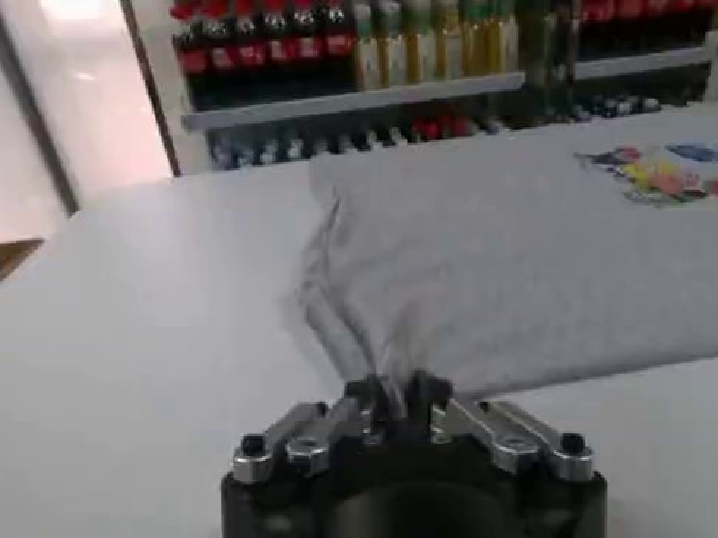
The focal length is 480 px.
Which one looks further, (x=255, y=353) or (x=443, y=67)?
(x=443, y=67)

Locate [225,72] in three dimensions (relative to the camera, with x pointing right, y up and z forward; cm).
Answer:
(-32.3, 47.8, 118.2)

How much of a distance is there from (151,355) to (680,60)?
1.45 m

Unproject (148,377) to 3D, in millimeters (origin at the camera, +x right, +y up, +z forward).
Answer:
(-124, -64, 285)

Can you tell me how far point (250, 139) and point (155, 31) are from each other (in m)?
0.32

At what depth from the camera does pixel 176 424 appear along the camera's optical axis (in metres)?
0.25

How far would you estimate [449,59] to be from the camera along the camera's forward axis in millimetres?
1230

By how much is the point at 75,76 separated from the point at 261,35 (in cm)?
97.3

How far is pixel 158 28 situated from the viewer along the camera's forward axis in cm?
115.4

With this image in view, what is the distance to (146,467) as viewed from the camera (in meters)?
0.23

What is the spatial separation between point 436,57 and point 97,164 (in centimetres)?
140.0

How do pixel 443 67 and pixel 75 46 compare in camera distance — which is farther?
pixel 75 46

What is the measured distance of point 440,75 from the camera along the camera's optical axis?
4.092 ft

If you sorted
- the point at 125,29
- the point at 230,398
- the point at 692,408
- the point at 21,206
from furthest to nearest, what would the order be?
the point at 21,206
the point at 125,29
the point at 230,398
the point at 692,408

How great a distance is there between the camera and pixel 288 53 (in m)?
1.18

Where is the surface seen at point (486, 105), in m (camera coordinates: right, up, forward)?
(0.349, 0.446, 1.317)

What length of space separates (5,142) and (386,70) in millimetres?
1524

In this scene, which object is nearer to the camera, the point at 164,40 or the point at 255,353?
the point at 255,353

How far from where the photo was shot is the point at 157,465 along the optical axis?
23.1 centimetres

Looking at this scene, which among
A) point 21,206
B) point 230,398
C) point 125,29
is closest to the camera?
point 230,398

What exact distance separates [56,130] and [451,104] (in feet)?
4.84

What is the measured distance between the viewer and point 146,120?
1837 mm

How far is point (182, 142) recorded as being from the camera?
3.924ft
